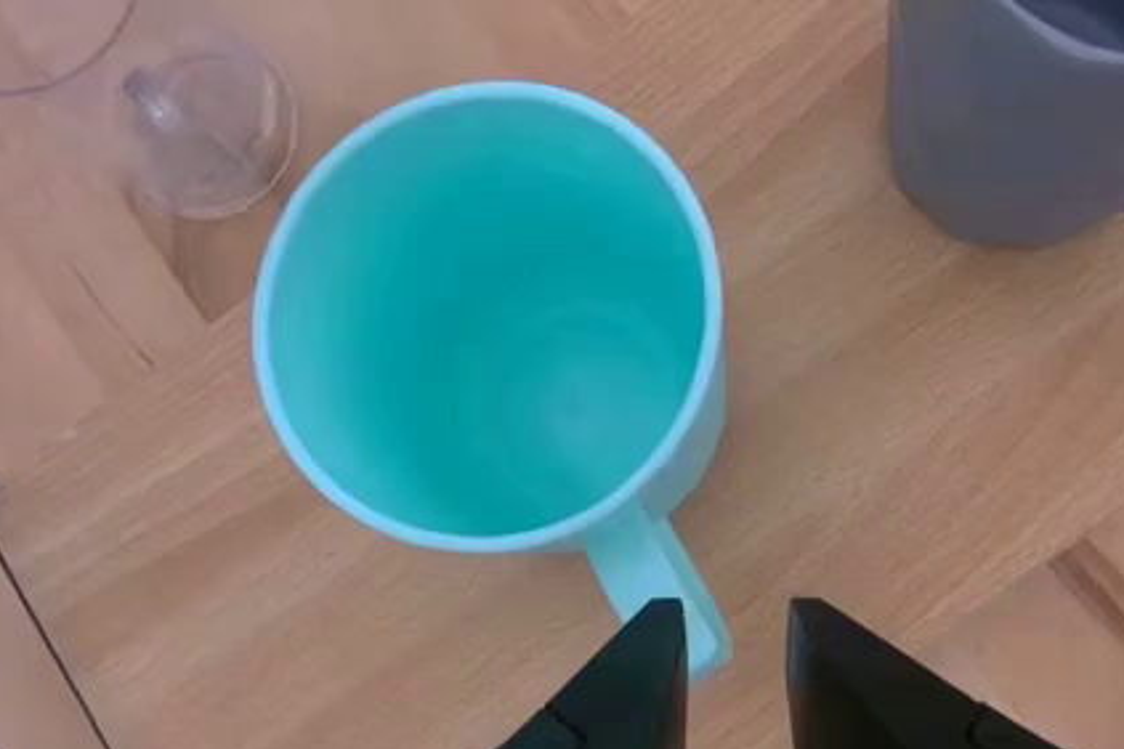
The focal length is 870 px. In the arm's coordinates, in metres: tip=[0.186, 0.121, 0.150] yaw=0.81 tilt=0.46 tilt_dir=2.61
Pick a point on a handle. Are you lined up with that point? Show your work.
Handle: pixel (639, 559)
Where the gripper would land: (762, 594)
Offset right in the image ≈ -0.021 m
Offset up in the image ≈ 0.009 m
Image right, in the arm's axes = (cos(yaw), sin(yaw)) = (cos(0.81), sin(0.81)) = (0.689, 0.724)
Image up, in the arm's axes = (-sin(yaw), cos(yaw)) = (-0.724, 0.689)
Move = offset right × image right + offset up × image up = -0.021 × (0.689, 0.724) + 0.009 × (-0.724, 0.689) = (-0.021, -0.009) m
New position = tip + move = (0.186, 0.121) + (-0.021, -0.009) = (0.165, 0.112) m
Length of the move = √((-0.021)² + (-0.009)²) = 0.023 m
Lined up (within 0.02 m)? 0.023 ≥ 0.02, so no
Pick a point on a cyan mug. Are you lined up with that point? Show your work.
Cyan mug: pixel (492, 362)
Where the gripper would land: (762, 594)
Offset right in the image ≈ -0.071 m
Offset up in the image ≈ 0.063 m
Image right, in the arm's axes = (cos(yaw), sin(yaw)) = (cos(0.81), sin(0.81)) = (0.689, 0.724)
Image up, in the arm's axes = (-sin(yaw), cos(yaw)) = (-0.724, 0.689)
Move = offset right × image right + offset up × image up = -0.071 × (0.689, 0.724) + 0.063 × (-0.724, 0.689) = (-0.095, -0.008) m
New position = tip + move = (0.186, 0.121) + (-0.095, -0.008) = (0.091, 0.113) m
Length of the move = √((-0.095)² + (-0.008)²) = 0.095 m
Lined up (within 0.02 m)? 0.095 ≥ 0.02, so no
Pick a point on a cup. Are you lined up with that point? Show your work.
Cup: pixel (1064, 96)
Where the gripper would land: (762, 594)
Offset right in the image ≈ 0.055 m
Offset up in the image ≈ 0.089 m
Image right, in the arm's axes = (cos(yaw), sin(yaw)) = (cos(0.81), sin(0.81)) = (0.689, 0.724)
Image up, in the arm's axes = (-sin(yaw), cos(yaw)) = (-0.724, 0.689)
Move = offset right × image right + offset up × image up = 0.055 × (0.689, 0.724) + 0.089 × (-0.724, 0.689) = (-0.027, 0.101) m
New position = tip + move = (0.186, 0.121) + (-0.027, 0.101) = (0.159, 0.222) m
Length of the move = √((-0.027)² + 0.101²) = 0.105 m
Lined up (within 0.02 m)? 0.105 ≥ 0.02, so no
